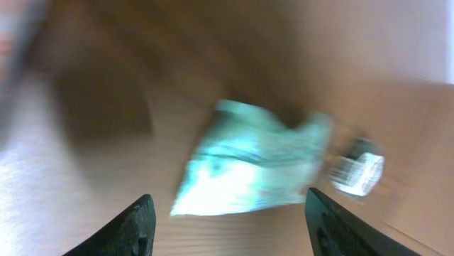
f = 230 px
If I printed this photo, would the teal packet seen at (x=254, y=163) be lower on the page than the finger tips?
No.
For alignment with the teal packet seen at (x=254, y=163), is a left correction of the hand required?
No.
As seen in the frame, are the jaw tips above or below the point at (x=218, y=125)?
Below.
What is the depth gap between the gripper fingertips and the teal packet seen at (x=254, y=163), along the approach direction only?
3.7 inches.
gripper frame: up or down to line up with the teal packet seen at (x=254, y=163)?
Down.
